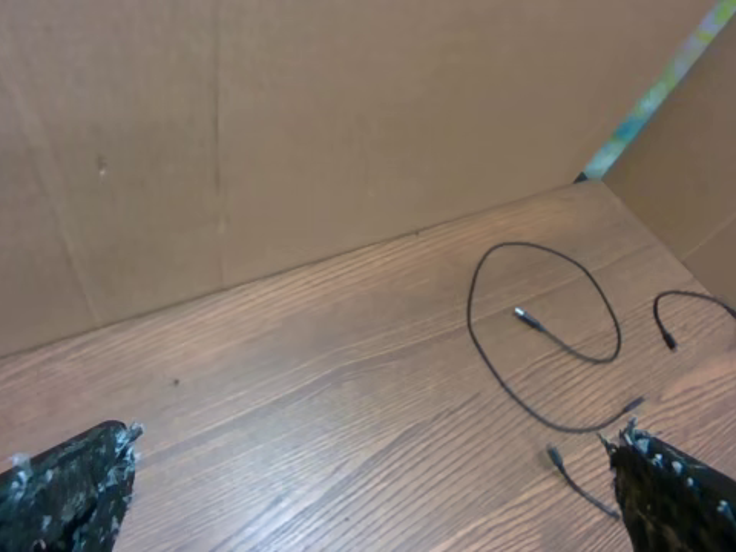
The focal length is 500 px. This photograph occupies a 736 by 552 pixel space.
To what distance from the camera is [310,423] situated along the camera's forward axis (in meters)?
0.563

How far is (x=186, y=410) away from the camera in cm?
54.4

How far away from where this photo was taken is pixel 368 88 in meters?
0.495

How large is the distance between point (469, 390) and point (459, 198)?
11.55 inches

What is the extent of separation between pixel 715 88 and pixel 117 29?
81.9cm

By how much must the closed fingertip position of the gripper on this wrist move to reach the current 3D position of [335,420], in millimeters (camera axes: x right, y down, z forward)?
(-39, 132, 475)

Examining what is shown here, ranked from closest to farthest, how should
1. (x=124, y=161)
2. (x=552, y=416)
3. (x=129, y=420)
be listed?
1. (x=124, y=161)
2. (x=129, y=420)
3. (x=552, y=416)

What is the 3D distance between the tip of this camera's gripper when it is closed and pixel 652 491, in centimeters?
4.8

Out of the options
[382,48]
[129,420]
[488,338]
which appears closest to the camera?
[382,48]

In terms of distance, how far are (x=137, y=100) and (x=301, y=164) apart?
0.182m

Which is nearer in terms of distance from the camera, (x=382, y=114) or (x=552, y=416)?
(x=382, y=114)

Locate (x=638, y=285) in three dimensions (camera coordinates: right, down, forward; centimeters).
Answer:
(44.6, 1.6, 80.3)

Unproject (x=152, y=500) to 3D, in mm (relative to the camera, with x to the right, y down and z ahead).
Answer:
(-210, 219, 488)

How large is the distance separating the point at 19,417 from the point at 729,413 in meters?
0.888

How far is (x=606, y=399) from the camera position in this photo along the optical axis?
2.171ft

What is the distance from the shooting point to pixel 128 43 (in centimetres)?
35.3

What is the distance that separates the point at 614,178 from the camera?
0.935 metres

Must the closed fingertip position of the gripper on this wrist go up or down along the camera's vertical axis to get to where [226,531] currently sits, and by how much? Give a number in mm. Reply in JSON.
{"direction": "down", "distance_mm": 214}

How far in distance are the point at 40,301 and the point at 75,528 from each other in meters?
0.503

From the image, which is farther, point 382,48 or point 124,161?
point 382,48

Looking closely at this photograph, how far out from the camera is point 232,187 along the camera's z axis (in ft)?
1.678

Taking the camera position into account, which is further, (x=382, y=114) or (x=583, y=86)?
(x=583, y=86)

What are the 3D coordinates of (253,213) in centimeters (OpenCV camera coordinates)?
(-12.6, -6.9, 55.8)

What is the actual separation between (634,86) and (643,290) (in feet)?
1.059

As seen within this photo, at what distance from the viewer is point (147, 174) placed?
448mm

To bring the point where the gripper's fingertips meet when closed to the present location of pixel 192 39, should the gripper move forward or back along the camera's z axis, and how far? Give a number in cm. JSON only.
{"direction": "forward", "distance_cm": 27.8}

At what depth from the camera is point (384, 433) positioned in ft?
1.884
